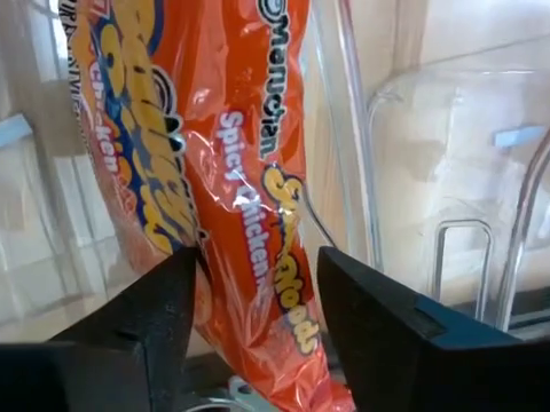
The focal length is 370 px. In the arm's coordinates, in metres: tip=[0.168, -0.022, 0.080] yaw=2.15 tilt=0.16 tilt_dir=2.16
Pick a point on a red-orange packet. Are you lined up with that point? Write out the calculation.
Red-orange packet: pixel (244, 206)
Spot straight below the gripper: (265, 269)
Error right in the image ≈ -0.010 m
Error up in the image ≈ 0.025 m
Image right, in the arm's axes = (cos(yaw), sin(yaw)) = (cos(2.15), sin(2.15)) = (-0.547, 0.837)
Image up, in the arm's axes = (-sin(yaw), cos(yaw)) = (-0.837, -0.547)
Move = error right * image right + error up * image up = -0.010 * (-0.547, 0.837) + 0.025 * (-0.837, -0.547) = (-0.015, -0.022) m
Target = tip + move = (0.168, -0.022) + (-0.015, -0.022) = (0.153, -0.044) m
Length of the move = sqrt((-0.015)^2 + (-0.022)^2) = 0.027 m
Lined up (within 0.02 m)? 0.027 >= 0.02, so no
